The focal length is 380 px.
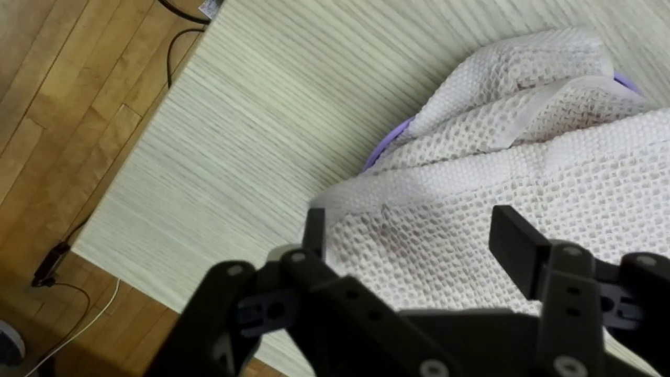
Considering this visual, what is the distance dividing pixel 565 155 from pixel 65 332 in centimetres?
143.7

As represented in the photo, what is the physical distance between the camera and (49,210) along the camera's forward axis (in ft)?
3.399

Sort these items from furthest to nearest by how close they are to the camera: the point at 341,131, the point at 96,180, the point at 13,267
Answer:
1. the point at 13,267
2. the point at 96,180
3. the point at 341,131

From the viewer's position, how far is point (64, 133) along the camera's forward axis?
97.0 centimetres

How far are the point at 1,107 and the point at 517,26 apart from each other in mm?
1184

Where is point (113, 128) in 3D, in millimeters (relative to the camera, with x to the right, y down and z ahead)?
(-568, -142, 967)

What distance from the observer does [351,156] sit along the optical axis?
0.252 m

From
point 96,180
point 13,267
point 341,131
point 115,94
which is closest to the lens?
point 341,131

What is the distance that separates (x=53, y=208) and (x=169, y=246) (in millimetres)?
1003

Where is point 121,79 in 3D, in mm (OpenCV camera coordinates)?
(-527, -255, 929)

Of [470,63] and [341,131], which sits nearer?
[470,63]

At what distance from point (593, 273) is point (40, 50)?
45.84 inches

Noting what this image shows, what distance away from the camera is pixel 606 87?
0.193 metres

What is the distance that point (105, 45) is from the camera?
0.904 meters

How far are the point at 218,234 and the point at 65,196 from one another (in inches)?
39.18

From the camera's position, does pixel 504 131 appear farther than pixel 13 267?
No

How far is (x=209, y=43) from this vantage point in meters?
0.229

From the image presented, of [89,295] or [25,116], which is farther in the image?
[89,295]

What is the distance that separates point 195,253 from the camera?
10.75 inches

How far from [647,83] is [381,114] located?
0.550ft

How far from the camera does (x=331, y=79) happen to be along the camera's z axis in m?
0.236

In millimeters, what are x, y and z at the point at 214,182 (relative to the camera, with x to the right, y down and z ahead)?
(-83, -1, 256)

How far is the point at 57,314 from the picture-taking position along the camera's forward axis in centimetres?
114.2
